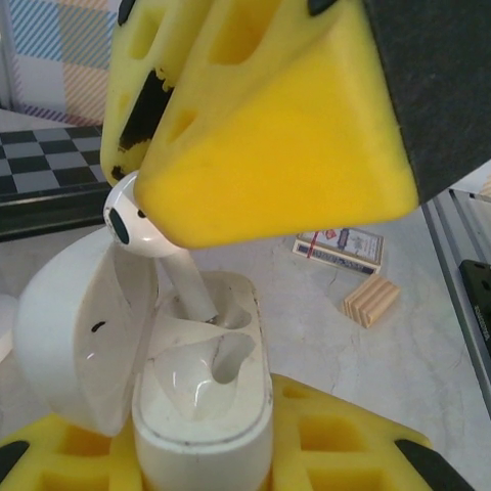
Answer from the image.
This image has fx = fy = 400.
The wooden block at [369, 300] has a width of 3 centimetres.
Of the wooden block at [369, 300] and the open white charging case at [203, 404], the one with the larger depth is the wooden block.
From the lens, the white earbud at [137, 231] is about 6 centimetres away.
